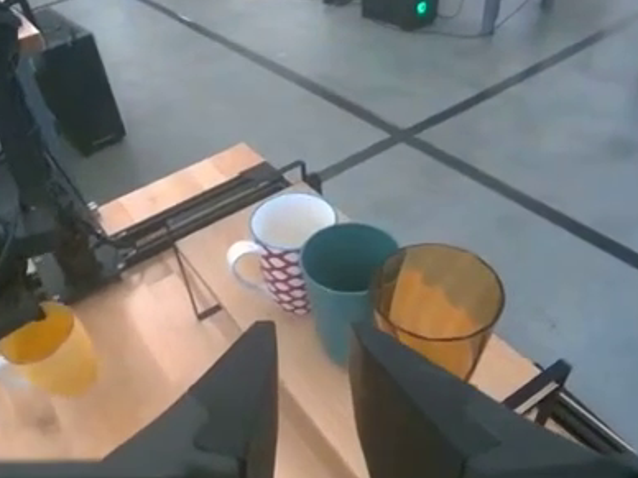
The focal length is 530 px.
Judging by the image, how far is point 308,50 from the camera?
3396 mm

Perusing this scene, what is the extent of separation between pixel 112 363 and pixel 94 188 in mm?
1902

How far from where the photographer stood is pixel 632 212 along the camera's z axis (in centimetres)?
212.9

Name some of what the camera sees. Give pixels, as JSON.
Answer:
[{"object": "small orange mug", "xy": [50, 353]}]

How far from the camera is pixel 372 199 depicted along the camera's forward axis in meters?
2.264

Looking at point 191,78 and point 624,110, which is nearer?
point 624,110

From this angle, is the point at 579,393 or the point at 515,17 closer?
the point at 579,393

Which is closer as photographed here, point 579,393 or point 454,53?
point 579,393

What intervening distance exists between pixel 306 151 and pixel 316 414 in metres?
2.153

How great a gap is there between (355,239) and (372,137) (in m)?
2.197

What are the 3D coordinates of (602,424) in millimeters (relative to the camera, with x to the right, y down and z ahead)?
(306, 202, 600)

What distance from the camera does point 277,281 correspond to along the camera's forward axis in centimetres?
52.7

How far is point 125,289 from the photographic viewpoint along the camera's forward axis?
0.810 metres

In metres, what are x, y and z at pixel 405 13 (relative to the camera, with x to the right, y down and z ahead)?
(0.537, -1.427, 3.502)

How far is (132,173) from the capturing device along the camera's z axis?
247.0 centimetres

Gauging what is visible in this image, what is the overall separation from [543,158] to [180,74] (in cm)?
209.8

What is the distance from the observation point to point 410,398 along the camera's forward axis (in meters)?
0.075

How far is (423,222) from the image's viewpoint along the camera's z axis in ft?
7.003
